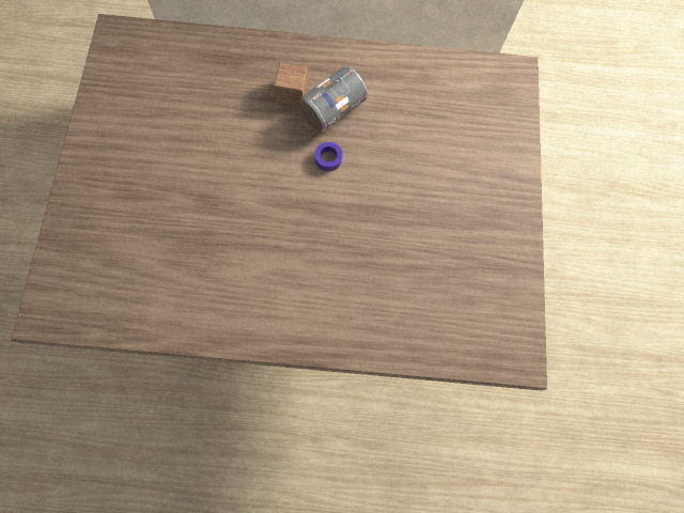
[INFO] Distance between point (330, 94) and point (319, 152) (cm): 10.3
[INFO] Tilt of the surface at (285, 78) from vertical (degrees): 90
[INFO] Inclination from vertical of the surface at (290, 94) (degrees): 1
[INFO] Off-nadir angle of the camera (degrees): 18
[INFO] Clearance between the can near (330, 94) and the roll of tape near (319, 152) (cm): 2.0
